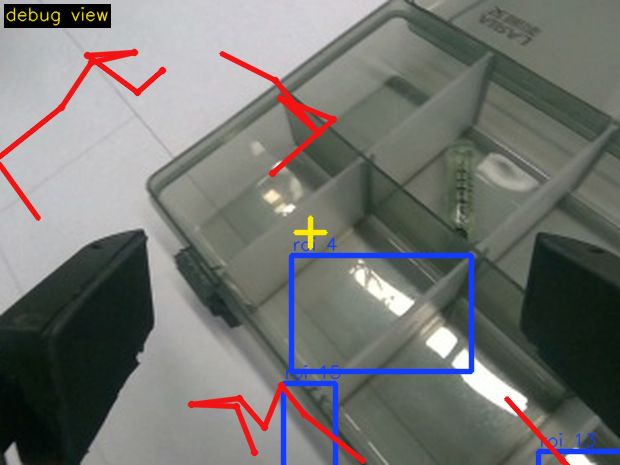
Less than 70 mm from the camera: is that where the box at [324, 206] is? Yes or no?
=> No
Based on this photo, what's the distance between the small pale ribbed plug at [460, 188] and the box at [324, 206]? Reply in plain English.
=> Close to 63 mm.
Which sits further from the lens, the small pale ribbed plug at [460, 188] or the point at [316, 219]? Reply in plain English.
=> Farther: the small pale ribbed plug at [460, 188]
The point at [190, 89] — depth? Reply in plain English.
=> It's about 237 mm away.
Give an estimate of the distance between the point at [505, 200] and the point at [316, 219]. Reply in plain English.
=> About 81 mm.
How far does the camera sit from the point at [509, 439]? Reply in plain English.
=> The point at [509, 439] sits about 146 mm away.
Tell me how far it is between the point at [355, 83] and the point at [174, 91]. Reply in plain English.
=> My estimate is 97 mm.
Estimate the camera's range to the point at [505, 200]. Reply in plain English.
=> About 183 mm from the camera.
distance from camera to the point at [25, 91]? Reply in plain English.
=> I'd estimate 255 mm.
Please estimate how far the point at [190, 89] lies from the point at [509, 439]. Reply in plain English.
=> I'd say 213 mm.
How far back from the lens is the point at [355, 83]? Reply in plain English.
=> I'd say 217 mm.
